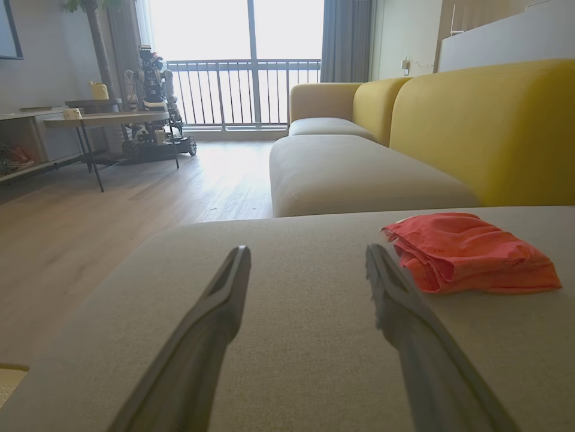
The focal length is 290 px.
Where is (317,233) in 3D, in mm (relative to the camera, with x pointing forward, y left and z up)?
(479, -50, -28)

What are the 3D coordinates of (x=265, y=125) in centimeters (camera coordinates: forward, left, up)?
(404.9, 30.0, 124.1)

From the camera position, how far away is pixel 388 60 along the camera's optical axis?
2728 millimetres

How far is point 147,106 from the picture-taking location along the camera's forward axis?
2.691 meters

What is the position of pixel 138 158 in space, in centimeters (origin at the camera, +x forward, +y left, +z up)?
(275.9, 137.4, 52.7)

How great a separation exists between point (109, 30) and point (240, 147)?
2063 mm

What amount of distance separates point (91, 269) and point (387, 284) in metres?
1.347

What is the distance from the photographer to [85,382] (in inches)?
10.39

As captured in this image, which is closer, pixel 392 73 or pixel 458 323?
pixel 458 323

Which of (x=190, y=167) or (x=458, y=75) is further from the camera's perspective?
(x=190, y=167)

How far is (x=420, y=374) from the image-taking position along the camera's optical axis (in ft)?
0.207

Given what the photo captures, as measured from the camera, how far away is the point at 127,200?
1.847 metres

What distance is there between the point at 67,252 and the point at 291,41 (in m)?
3.588

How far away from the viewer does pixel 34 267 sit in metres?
1.192

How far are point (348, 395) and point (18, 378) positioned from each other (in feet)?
2.010

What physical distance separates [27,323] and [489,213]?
127.3cm

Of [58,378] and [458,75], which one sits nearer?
[58,378]

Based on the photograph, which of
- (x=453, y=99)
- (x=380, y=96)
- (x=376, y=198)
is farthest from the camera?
(x=380, y=96)

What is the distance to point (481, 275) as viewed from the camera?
30.3 cm

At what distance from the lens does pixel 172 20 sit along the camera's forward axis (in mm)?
3671

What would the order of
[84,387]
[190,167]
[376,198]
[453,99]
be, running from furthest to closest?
[190,167] > [453,99] > [376,198] > [84,387]

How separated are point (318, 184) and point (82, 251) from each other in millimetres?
1099

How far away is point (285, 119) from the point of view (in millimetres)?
4061
